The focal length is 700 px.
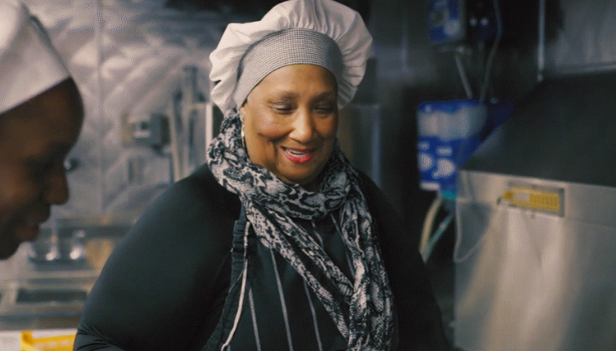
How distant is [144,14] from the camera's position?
2479 millimetres

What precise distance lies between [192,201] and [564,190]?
927 mm

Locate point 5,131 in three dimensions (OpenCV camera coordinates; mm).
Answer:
(-207, -30, 468)

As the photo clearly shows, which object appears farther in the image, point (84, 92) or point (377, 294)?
point (84, 92)

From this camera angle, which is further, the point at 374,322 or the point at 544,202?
the point at 544,202

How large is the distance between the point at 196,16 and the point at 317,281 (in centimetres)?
166

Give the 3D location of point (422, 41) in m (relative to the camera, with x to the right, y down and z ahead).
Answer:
(0.39, -0.46, 2.40)

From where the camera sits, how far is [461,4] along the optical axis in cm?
213

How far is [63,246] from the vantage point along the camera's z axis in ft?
7.90

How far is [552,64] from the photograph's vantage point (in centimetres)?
205

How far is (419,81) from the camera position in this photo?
244 cm

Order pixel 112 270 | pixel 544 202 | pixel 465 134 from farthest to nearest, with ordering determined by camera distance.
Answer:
pixel 465 134
pixel 544 202
pixel 112 270

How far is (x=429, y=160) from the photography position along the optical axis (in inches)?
86.6

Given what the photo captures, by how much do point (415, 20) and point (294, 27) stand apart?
143 centimetres

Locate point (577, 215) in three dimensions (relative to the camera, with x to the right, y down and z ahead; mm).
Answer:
(594, 88, 1584)

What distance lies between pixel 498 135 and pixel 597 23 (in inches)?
15.0

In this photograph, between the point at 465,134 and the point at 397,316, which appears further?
the point at 465,134

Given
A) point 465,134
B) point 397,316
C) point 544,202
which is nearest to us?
point 397,316

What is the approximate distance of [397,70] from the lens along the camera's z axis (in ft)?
8.48

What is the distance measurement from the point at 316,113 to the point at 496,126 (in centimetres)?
126

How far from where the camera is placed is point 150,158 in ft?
8.20

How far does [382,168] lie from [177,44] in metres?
0.87

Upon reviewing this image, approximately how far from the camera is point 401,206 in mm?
2419
